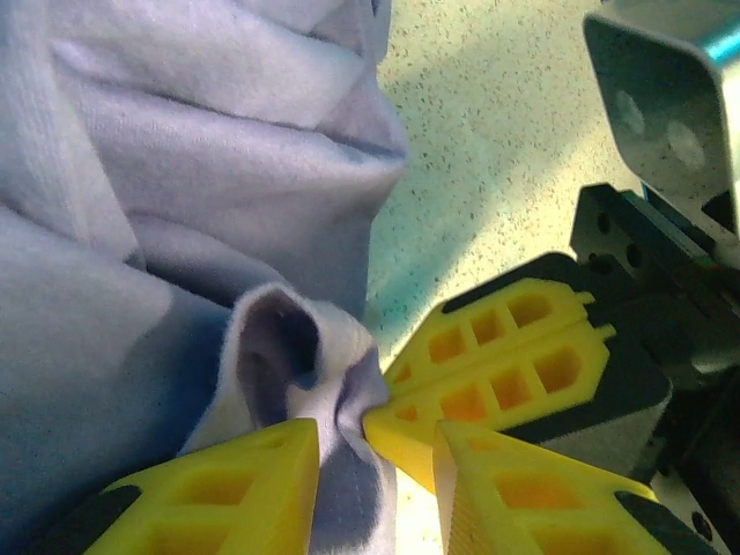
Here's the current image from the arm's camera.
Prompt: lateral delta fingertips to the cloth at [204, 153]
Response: 35 millimeters to the left.

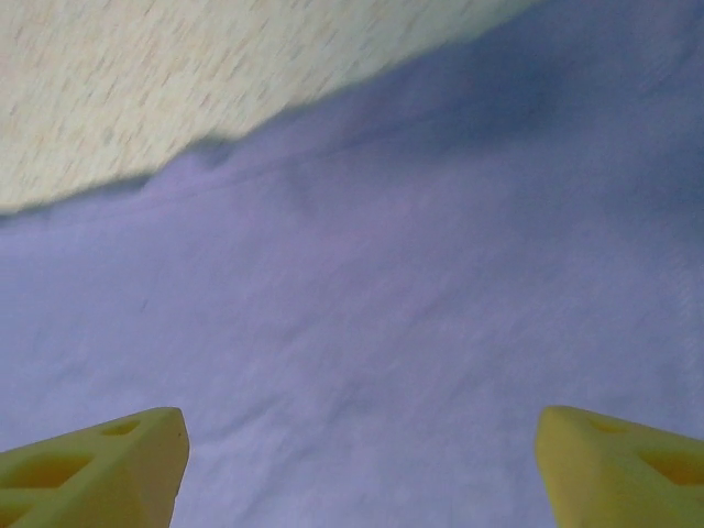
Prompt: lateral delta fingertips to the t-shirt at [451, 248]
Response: 36 millimeters to the right.

